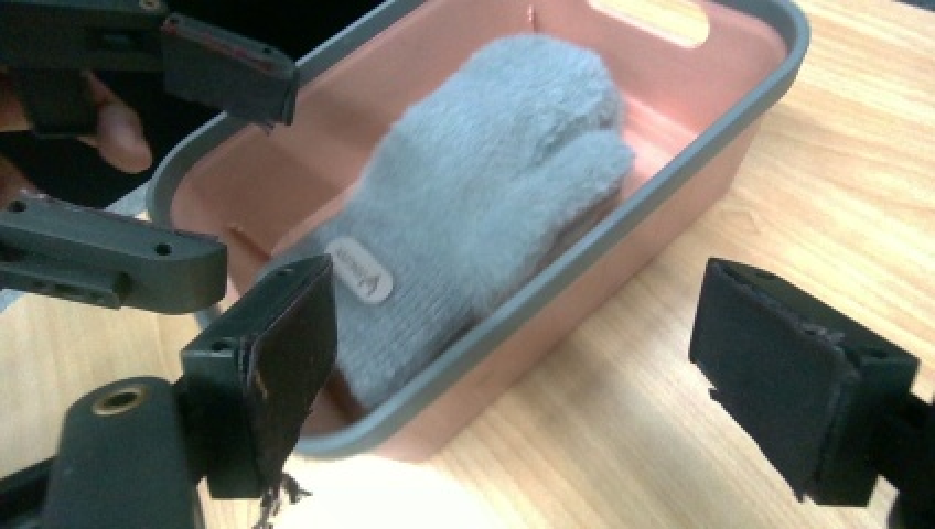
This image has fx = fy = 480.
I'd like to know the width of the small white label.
1.6 cm
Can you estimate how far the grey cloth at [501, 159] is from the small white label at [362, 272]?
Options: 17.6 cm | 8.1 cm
8.1 cm
